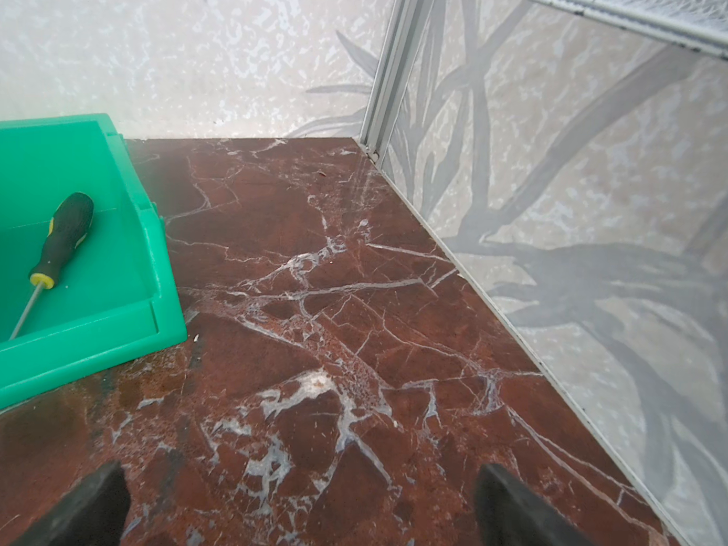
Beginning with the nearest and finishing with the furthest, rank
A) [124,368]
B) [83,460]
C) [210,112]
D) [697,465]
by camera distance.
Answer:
[83,460] → [124,368] → [697,465] → [210,112]

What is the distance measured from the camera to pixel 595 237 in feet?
1.077

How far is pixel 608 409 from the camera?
33.3 cm

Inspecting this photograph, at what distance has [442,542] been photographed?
195 millimetres

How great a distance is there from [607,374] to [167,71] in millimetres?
520

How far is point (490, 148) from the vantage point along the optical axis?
40.3 cm

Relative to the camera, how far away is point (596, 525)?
0.230 metres

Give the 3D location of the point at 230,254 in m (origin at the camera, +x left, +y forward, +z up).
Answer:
(0.117, 0.290, 0.015)

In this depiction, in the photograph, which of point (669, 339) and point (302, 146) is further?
point (302, 146)

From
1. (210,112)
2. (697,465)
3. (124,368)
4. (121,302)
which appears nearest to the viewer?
(124,368)

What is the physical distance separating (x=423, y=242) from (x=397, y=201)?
0.223 feet

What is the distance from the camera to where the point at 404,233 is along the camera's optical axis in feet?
1.244

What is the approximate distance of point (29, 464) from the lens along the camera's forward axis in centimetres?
15.1

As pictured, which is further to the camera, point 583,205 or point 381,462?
point 583,205

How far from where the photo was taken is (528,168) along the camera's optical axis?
1.210 feet

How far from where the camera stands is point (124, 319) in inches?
6.90

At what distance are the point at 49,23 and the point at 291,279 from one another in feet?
1.145

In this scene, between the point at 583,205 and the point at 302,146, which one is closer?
the point at 583,205

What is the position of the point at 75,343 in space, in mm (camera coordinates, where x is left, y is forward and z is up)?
(151, 160, -34)

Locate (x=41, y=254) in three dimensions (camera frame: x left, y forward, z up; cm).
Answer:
(22.7, 21.1, 1.2)

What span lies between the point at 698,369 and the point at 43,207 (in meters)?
0.492

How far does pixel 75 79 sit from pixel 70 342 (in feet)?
1.113

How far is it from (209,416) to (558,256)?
31.8 centimetres
